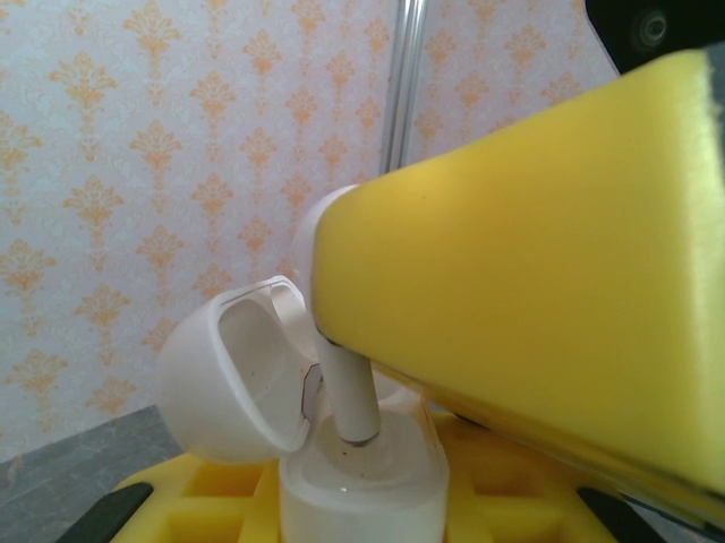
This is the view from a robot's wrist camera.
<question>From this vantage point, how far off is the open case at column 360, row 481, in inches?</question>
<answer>I'd estimate 2.2 in.</answer>
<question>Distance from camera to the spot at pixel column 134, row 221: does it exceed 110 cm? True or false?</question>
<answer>false</answer>
